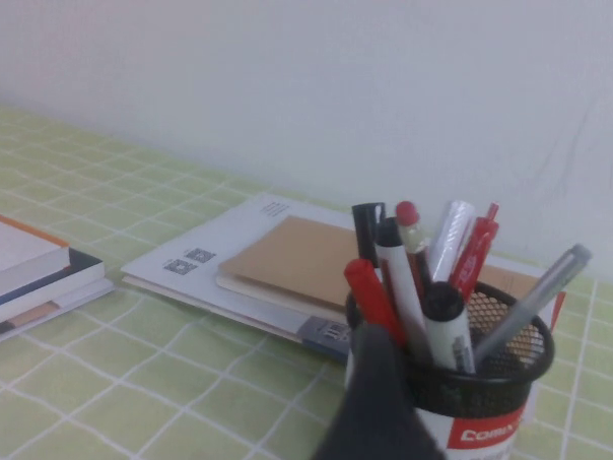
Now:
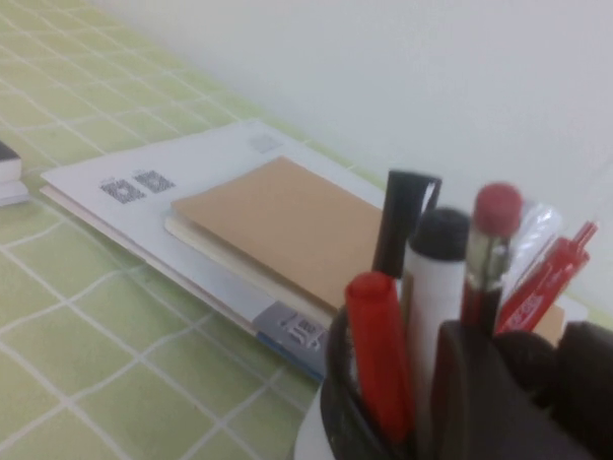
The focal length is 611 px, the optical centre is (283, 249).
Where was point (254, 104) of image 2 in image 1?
[258, 182]
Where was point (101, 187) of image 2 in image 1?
[165, 267]
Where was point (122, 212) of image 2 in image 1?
[185, 281]
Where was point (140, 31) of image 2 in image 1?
[154, 148]
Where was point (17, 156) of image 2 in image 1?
[100, 260]
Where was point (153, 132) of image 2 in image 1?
[187, 222]
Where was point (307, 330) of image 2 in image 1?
[337, 330]
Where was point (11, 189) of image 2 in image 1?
[101, 284]
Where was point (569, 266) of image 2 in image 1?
[486, 233]
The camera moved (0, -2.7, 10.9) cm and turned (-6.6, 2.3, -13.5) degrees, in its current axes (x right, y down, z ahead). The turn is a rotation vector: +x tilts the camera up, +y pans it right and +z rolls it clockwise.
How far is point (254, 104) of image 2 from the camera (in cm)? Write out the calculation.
In image 1: (258, 182)
Lens distortion: small
With the camera's turn undone = (258, 182) rotated by (6.6, -2.3, 13.5) degrees = (258, 103)
Parallax in x = 258 - 254 = 4 px, too small to triangulate
Depth ≈ 58.5 cm
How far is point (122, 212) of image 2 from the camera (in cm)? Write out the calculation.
In image 1: (185, 281)
Lens distortion: small
With the camera's turn undone = (185, 281) rotated by (6.6, -2.3, 13.5) degrees = (163, 184)
Parallax in x = 163 - 122 = 41 px
Pixels from centre = 163 - 283 = -120 px
Depth = (focal length × move right - pixels from centre × move ahead) / parallax = (611 × 0 - (-120) × 10.9) / 41 = (0 - (-1308)) / 41 = 1308 / 41 = 31.9 cm
